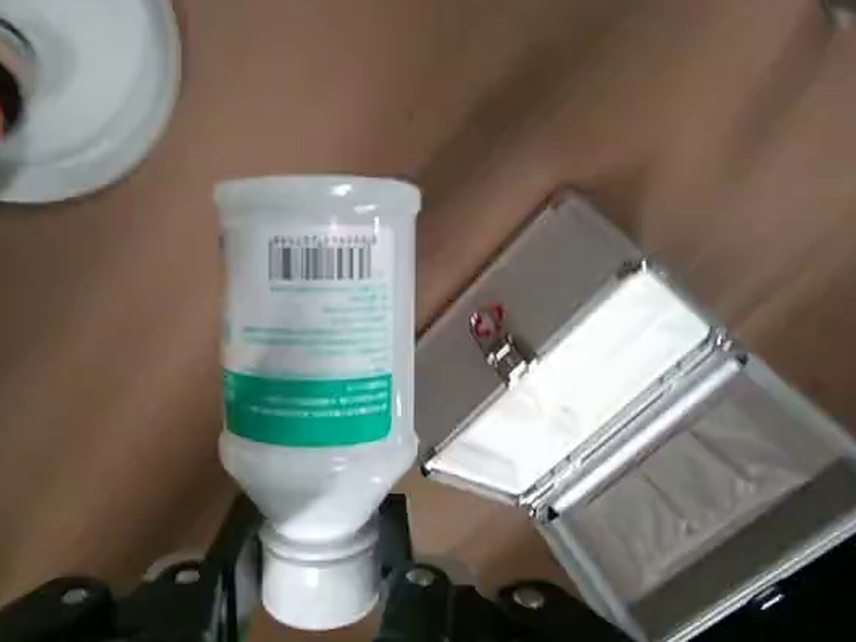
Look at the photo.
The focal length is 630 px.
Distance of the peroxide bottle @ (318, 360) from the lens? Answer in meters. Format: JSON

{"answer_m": 0.125}

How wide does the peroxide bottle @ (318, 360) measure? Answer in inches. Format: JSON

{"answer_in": 1.6}

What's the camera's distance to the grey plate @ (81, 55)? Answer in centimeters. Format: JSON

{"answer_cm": 35.8}

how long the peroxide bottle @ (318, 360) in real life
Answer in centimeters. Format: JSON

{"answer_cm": 9.9}

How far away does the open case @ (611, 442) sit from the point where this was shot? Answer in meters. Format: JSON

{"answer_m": 0.583}

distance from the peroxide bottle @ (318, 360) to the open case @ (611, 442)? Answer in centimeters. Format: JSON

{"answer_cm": 53.0}

